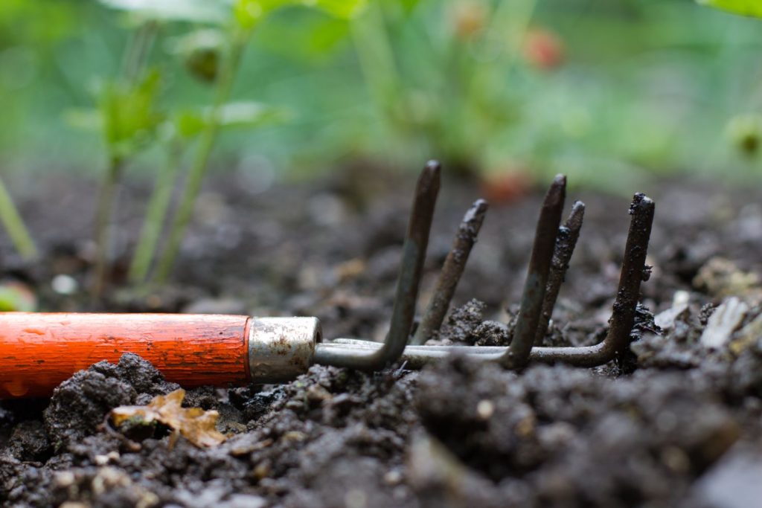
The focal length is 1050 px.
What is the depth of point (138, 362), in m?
0.346
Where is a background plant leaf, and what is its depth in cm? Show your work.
Pixel: (230, 117)
Edges: (175, 123), (287, 111)
Apparent size = √((287 - 175)² + (123 - 111)²) = 113 px
True size ≈ 5.4 cm
Depth = focal length × true size / apparent size = 1050 × 5.4 / 113 = 50.2 cm
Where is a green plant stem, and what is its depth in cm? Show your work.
Pixel: (201, 158)
Edges: (160, 282), (242, 33)
Apparent size = √((242 - 160)² + (282 - 33)²) = 262 px
True size ≈ 12.9 cm
Depth = focal length × true size / apparent size = 1050 × 12.9 / 262 = 51.7 cm
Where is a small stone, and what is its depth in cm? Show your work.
Pixel: (724, 323)
Edges: (705, 346), (740, 300)
Apparent size = √((740 - 705)² + (346 - 300)²) = 58 px
True size ≈ 1.8 cm
Depth = focal length × true size / apparent size = 1050 × 1.8 / 58 = 32.6 cm
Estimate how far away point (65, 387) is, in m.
0.340
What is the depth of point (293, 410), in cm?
33.0
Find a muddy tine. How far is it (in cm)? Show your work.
Pixel: (403, 283)
Edges: (365, 370), (438, 162)
Apparent size = √((438 - 365)² + (370 - 162)²) = 220 px
True size ≈ 6.7 cm
Depth = focal length × true size / apparent size = 1050 × 6.7 / 220 = 32.0 cm
